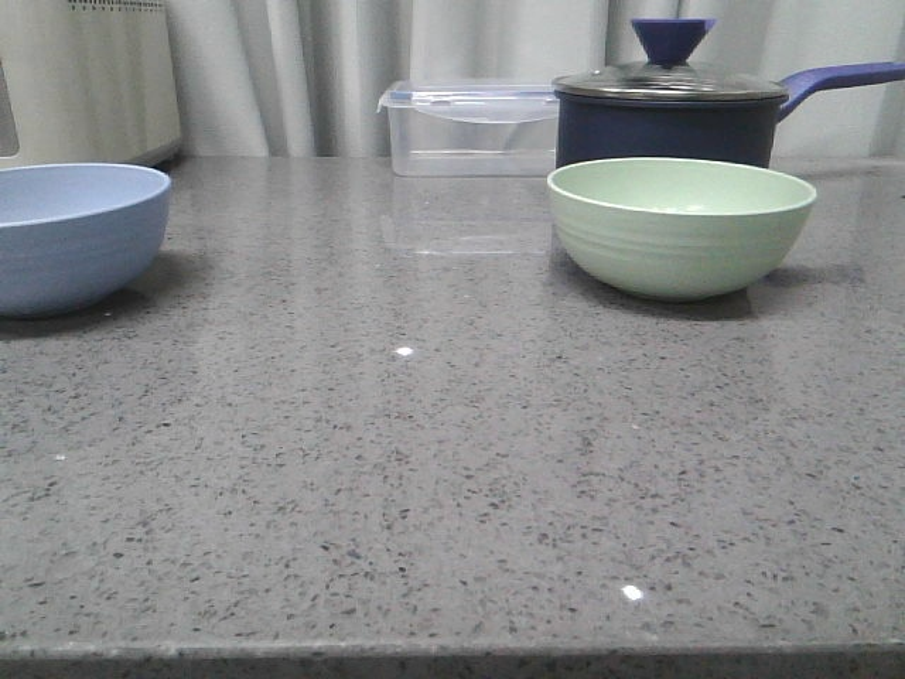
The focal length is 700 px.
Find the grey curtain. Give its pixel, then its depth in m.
(218, 77), 0.716 m
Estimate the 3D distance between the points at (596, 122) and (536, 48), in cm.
28.6
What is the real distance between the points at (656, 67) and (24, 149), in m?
0.461
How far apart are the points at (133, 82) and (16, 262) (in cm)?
34.2
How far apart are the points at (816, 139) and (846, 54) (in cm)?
8.8
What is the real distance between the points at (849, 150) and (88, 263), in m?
0.764
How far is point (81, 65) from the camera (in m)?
0.509
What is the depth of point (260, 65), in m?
0.784
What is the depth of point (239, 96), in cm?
72.7
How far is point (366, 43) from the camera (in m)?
0.733
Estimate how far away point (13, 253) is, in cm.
29.8
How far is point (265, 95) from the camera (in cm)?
79.6
